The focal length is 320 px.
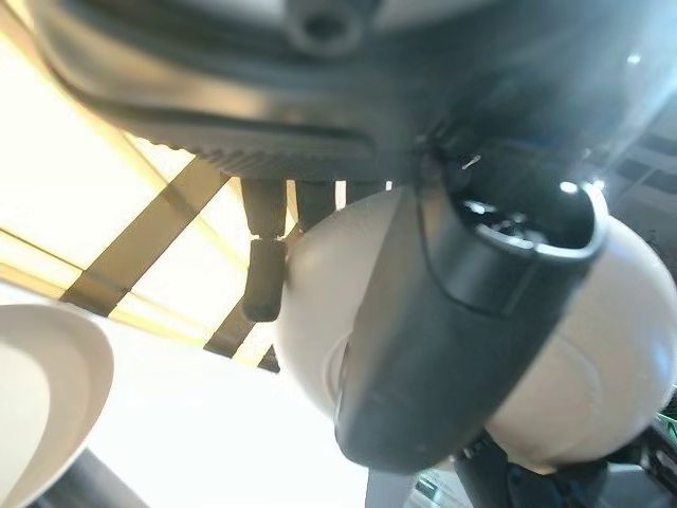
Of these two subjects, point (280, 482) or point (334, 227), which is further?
point (280, 482)

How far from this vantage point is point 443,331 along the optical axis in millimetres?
64

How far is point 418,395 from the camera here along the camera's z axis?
0.07 m

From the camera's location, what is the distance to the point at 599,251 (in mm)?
63

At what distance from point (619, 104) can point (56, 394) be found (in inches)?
14.54

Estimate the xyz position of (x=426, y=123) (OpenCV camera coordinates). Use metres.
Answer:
(0.013, -0.027, 0.059)

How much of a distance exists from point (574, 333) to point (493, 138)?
70mm

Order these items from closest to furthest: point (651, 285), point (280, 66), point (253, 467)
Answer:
1. point (280, 66)
2. point (651, 285)
3. point (253, 467)

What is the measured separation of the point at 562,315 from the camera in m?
0.06

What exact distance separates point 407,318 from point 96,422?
10.75 inches

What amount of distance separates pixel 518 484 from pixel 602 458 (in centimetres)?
4.6

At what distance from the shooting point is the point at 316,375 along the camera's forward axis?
0.11 meters

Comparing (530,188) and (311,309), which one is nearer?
(530,188)

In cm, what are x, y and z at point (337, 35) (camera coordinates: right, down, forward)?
(-0.2, -3.4, 4.7)

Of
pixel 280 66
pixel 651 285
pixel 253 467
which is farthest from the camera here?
pixel 253 467

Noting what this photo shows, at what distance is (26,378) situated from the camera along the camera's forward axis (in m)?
0.25

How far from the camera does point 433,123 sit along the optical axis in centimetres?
5.9

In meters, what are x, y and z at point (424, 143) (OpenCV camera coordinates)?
(0.014, -0.024, 0.063)

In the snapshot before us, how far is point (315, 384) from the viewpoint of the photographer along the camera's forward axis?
11.2 cm

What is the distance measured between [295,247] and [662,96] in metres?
0.20

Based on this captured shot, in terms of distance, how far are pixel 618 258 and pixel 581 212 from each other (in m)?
0.04

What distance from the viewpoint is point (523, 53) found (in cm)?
4.9
